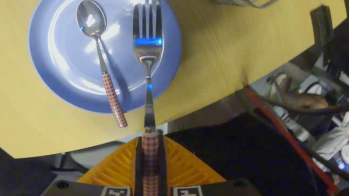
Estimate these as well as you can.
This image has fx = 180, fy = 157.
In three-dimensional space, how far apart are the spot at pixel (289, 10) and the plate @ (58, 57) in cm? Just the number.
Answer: 35.5
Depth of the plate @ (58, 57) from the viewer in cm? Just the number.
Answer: 19.6
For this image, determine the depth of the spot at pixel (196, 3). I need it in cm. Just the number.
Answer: 18.7
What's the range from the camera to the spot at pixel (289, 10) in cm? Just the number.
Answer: 20.2
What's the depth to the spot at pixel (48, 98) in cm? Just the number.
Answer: 24.0
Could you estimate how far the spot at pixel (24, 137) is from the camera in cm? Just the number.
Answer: 29.0
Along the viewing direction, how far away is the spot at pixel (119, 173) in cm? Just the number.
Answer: 9.3
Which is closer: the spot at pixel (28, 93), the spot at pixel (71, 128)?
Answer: spot at pixel (28, 93)
